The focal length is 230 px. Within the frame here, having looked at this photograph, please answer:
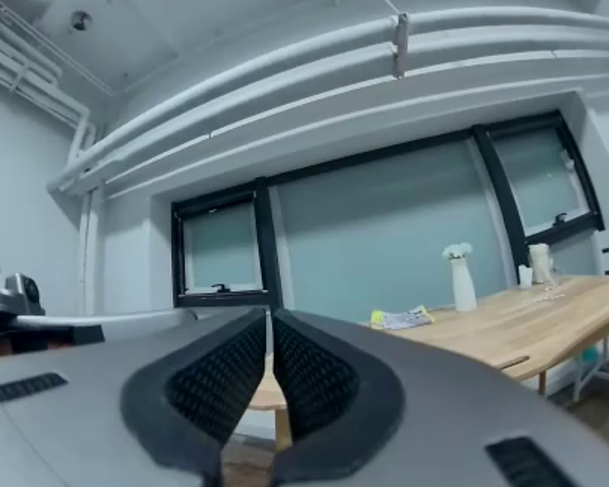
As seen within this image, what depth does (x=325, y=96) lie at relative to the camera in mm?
1126

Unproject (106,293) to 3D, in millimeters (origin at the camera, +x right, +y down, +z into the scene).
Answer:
(-1701, 520, 1573)

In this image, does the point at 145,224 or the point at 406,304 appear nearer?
the point at 406,304

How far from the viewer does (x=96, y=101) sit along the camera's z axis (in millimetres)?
1566

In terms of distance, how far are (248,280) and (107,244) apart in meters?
1.380

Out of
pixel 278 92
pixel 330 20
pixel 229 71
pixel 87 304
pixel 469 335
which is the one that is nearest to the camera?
pixel 469 335

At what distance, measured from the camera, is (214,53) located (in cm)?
140.8

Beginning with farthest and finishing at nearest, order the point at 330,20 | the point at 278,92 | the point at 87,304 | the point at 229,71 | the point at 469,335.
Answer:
the point at 87,304, the point at 330,20, the point at 278,92, the point at 229,71, the point at 469,335

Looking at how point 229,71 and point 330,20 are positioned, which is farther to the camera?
point 330,20

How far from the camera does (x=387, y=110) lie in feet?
3.848

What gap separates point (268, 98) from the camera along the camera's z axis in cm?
102.7

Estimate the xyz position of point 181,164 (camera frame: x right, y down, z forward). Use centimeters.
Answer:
(-94.9, -58.8, 151.1)

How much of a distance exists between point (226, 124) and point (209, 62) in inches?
35.41

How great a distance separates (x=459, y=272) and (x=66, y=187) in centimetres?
292.2

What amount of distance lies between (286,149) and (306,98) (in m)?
0.329

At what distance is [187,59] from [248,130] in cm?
120.9

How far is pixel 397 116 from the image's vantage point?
1.154 meters

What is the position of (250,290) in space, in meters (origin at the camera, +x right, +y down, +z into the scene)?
(-0.375, 0.341, 1.583)

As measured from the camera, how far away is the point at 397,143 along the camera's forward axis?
1390mm

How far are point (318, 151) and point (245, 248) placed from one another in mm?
866

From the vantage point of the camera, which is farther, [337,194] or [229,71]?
[337,194]

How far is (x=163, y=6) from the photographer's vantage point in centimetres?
98.5

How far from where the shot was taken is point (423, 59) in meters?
0.870
